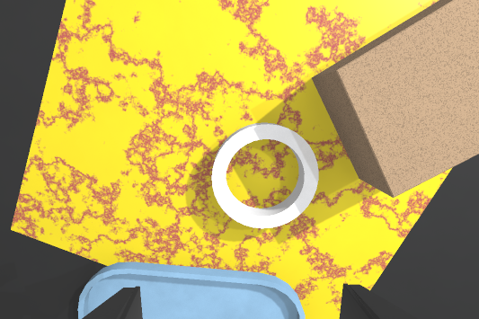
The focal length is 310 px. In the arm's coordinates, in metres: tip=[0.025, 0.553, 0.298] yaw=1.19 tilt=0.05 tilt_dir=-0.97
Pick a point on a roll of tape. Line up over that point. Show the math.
Roll of tape: pixel (286, 206)
Going straight down, the gripper lands at: (232, 174)
Error right in the image: about 0.055 m
Error up in the image: about -0.029 m
Image right, in the arm's axes = (cos(yaw), sin(yaw)) = (cos(1.19), sin(1.19)) = (0.372, 0.928)
Image up, in the arm's axes = (-sin(yaw), cos(yaw)) = (-0.928, 0.372)
Move = error right * image right + error up * image up = 0.055 * (0.372, 0.928) + (-0.029) * (-0.928, 0.372) = (0.047, 0.040) m
Target = tip + move = (0.025, 0.553) + (0.047, 0.040) = (0.072, 0.593) m
Length of the move = sqrt(0.047^2 + 0.040^2) = 0.062 m
Lined up before the move (within 0.02 m)? 0.062 >= 0.02, so no
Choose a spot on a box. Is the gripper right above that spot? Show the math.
Box: pixel (426, 91)
Going straight down, the gripper lands at: (232, 174)
Error right in the image: about 0.142 m
Error up in the image: about 0.079 m
Image right, in the arm's axes = (cos(yaw), sin(yaw)) = (cos(1.19), sin(1.19)) = (0.372, 0.928)
Image up, in the arm's axes = (-sin(yaw), cos(yaw)) = (-0.928, 0.372)
Move = error right * image right + error up * image up = 0.142 * (0.372, 0.928) + 0.079 * (-0.928, 0.372) = (-0.020, 0.161) m
Target = tip + move = (0.025, 0.553) + (-0.020, 0.161) = (0.005, 0.714) m
Length of the move = sqrt((-0.020)^2 + 0.161^2) = 0.162 m
Lined up (within 0.02 m)? 0.162 >= 0.02, so no
